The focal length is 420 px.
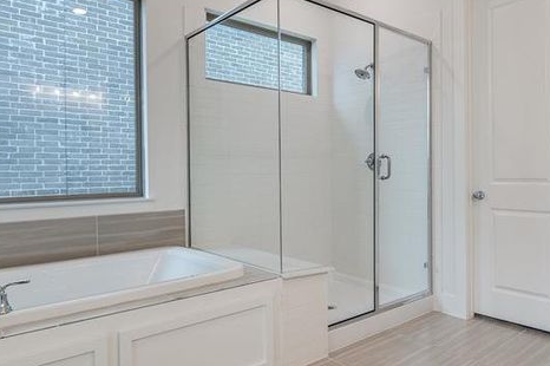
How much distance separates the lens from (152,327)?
1.82 meters

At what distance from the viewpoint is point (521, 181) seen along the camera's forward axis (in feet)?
8.24

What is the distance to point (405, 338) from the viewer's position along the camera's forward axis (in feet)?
8.29

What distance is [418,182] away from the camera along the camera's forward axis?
9.85 feet

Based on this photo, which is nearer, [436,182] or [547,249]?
[547,249]

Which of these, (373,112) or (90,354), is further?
(373,112)

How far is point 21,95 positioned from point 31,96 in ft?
0.14

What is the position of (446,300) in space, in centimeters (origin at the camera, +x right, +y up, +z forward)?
(126, -84, 289)

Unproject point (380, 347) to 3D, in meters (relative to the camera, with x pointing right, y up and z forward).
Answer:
(0.64, -0.97, 2.42)

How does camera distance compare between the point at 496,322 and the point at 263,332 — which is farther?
the point at 496,322

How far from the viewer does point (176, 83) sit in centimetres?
295

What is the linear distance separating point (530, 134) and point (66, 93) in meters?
2.86

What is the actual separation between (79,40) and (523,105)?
2796 millimetres

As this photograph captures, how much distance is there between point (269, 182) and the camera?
109 inches

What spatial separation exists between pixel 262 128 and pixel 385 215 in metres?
1.08

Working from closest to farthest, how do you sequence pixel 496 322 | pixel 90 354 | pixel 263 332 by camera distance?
pixel 90 354 → pixel 263 332 → pixel 496 322

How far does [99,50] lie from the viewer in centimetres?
280

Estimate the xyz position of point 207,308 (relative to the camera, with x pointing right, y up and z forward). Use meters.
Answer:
(-0.28, -0.57, 1.97)

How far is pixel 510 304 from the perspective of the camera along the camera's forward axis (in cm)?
260

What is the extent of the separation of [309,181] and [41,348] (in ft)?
6.17

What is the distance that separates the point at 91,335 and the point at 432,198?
2295 millimetres

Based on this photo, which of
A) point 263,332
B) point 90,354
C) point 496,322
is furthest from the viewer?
point 496,322

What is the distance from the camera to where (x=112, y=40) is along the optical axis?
9.31 ft
